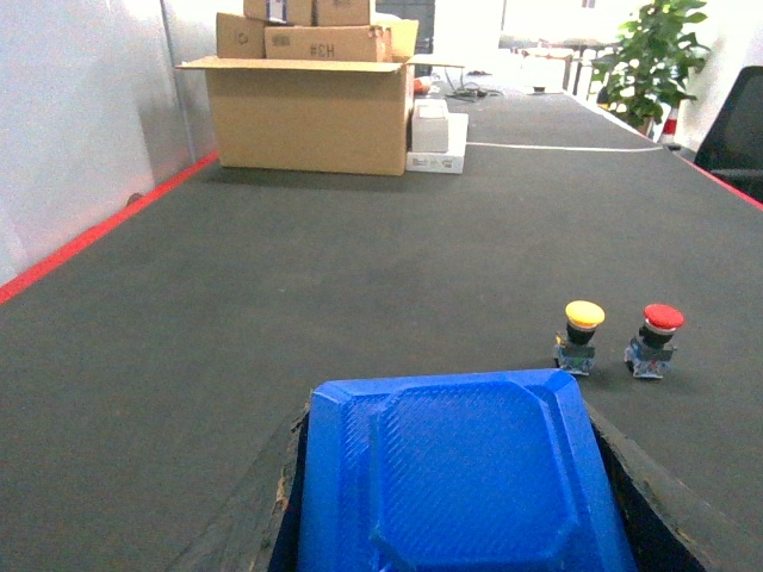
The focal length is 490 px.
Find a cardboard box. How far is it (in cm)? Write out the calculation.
Location: (240, 35)
Opposite edges: (217, 35), (264, 35)
Size in the image = 264 − 217 = 47 px
Real size ≈ 10.4 cm
Depth = focal length × real size / size in the image = 490 × 10.4 / 47 = 108.4 cm
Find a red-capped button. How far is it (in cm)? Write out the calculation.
Location: (663, 316)
Opposite edges: (645, 316), (683, 316)
Size in the image = 683 − 645 = 38 px
Real size ≈ 3.9 cm
Depth = focal length × real size / size in the image = 490 × 3.9 / 38 = 50.3 cm
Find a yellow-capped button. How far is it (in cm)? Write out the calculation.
Location: (584, 315)
Opposite edges: (565, 309), (603, 319)
Size in the image = √((603 − 565)² + (319 − 309)²) = 39 px
Real size ≈ 3.8 cm
Depth = focal length × real size / size in the image = 490 × 3.8 / 39 = 47.7 cm
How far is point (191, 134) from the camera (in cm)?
121.9
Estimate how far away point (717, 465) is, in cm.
43.5
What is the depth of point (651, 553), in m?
0.067
